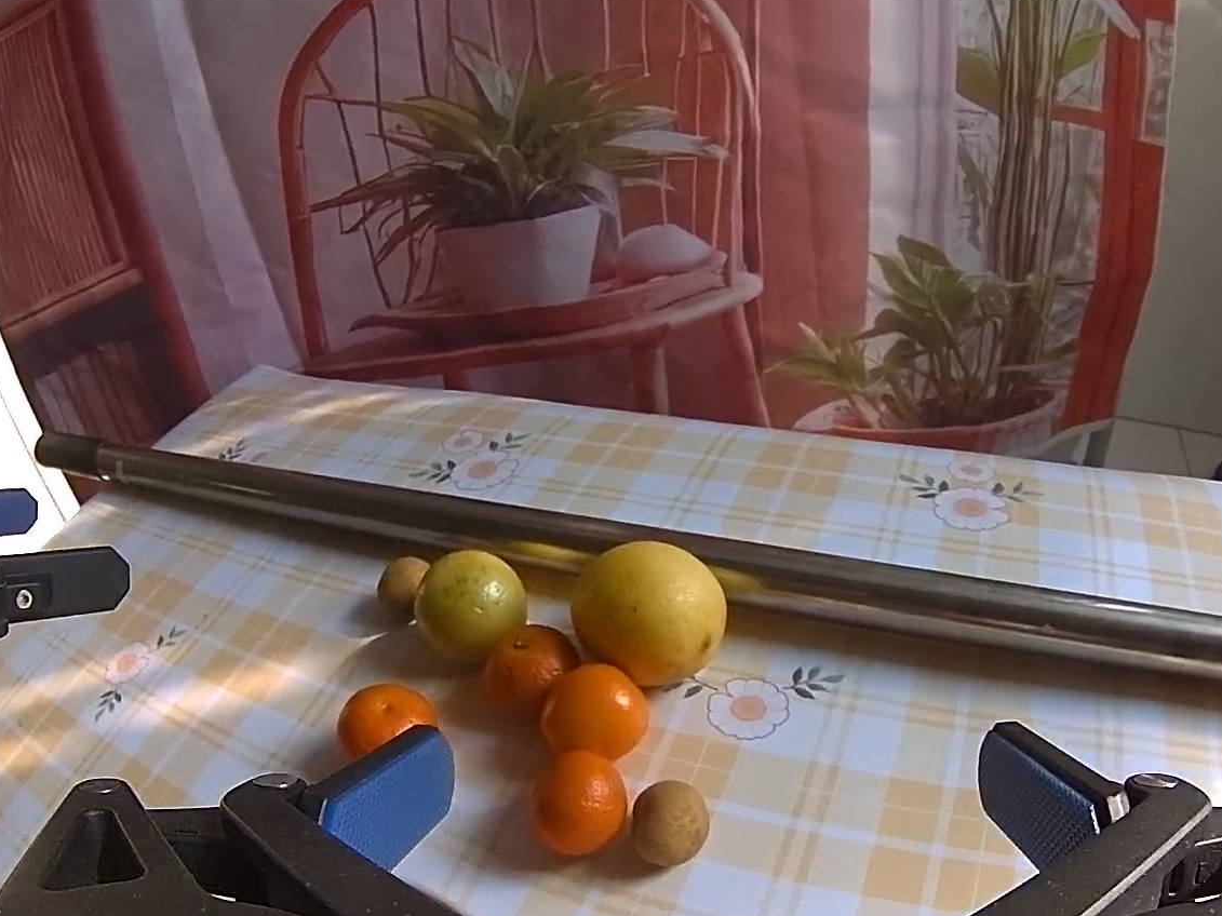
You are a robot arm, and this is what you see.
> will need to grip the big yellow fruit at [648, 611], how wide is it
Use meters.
Something like 0.058 metres.
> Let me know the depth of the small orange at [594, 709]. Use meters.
About 0.275 metres.
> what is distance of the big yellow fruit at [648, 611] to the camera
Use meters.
I'd say 0.288 metres.
